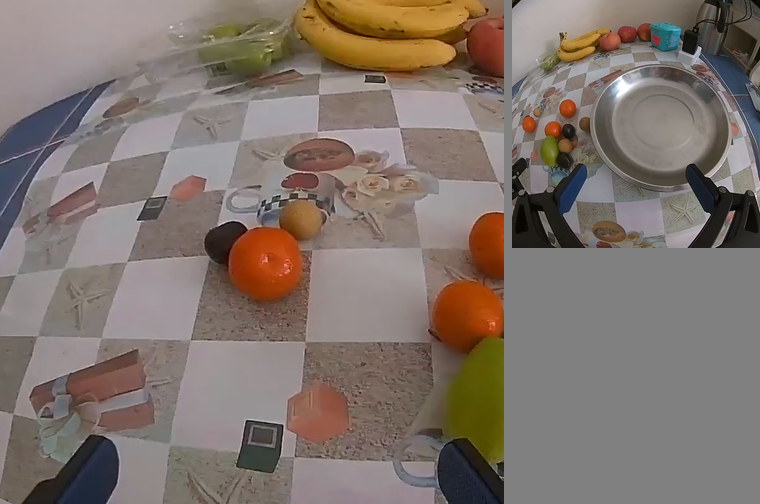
Q1. Please estimate how far the spot at (85, 315) lies from the green mango at (489, 398). I need it in centimeters. Leave out the unit.
A1. 24.9

Q2. what depth is the green mango at (489, 398) at
I need it in centimeters. Leave out the unit.
A2. 12.2

Q3. Find the depth of the spot at (400, 263). I need it in centimeters. Leave out the unit.
A3. 21.3

Q4. Does the spot at (269, 254) lie farther from the camera than the spot at (325, 94)?
A4. no

Q5. Tell me: the spot at (491, 407) or the spot at (85, 315), which is nearer the camera?
A5. spot at (491, 407)

